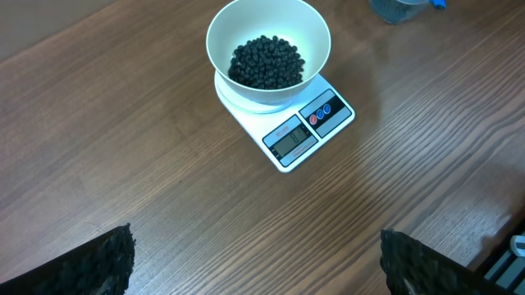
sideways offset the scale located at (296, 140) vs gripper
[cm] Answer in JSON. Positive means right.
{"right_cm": 5.0}
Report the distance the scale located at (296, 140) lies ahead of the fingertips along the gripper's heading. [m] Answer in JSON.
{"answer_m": 0.288}
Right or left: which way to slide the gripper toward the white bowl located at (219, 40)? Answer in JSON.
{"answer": "left"}
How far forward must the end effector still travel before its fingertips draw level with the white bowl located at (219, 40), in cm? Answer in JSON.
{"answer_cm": 33.8}
